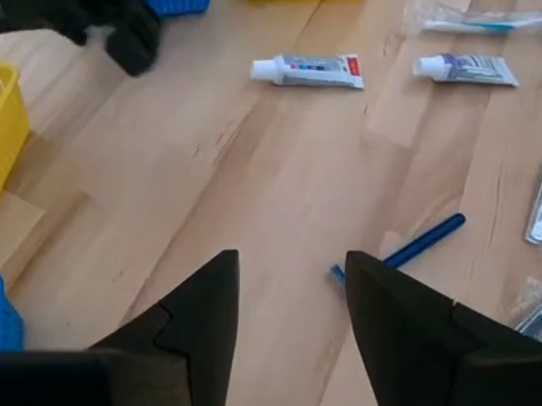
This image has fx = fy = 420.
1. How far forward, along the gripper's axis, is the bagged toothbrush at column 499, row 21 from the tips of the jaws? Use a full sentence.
The along-axis distance from the fingertips to the bagged toothbrush at column 499, row 21 works out to 0.355 metres.
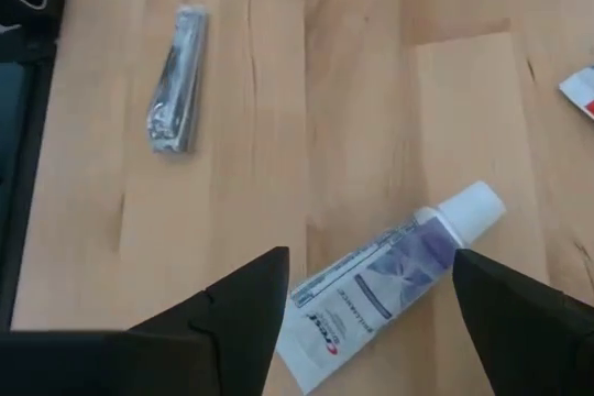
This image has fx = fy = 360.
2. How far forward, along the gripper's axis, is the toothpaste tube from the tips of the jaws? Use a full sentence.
The along-axis distance from the fingertips to the toothpaste tube works out to 0.011 metres.
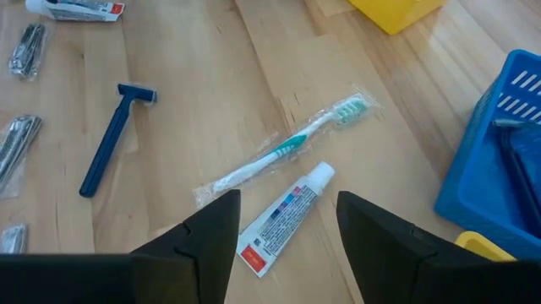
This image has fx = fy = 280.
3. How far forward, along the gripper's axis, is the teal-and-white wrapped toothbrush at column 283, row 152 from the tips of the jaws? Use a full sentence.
The along-axis distance from the fingertips to the teal-and-white wrapped toothbrush at column 283, row 152 works out to 0.135 metres.
